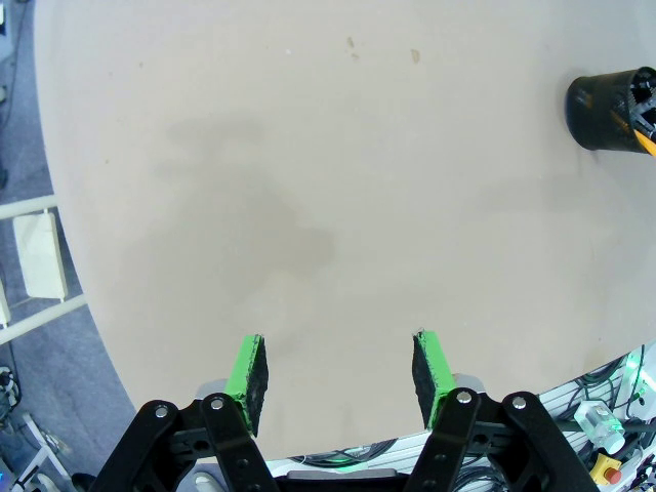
- farther target (the spot at pixel x=153, y=421, the spot at pixel x=438, y=41): the spot at pixel x=438, y=41
- more remote of the spot at pixel x=454, y=58 and the spot at pixel x=281, y=429: the spot at pixel x=281, y=429
- est. distance the spot at pixel x=153, y=421 to the spot at pixel x=180, y=324: 270 mm
- point-to-point distance the spot at pixel x=598, y=23–the spot at pixel x=281, y=429: 595 mm
- Euclidean the spot at pixel x=454, y=58–the spot at pixel x=438, y=41: 22 mm
- the spot at pixel x=180, y=324 distance from lens: 348 mm
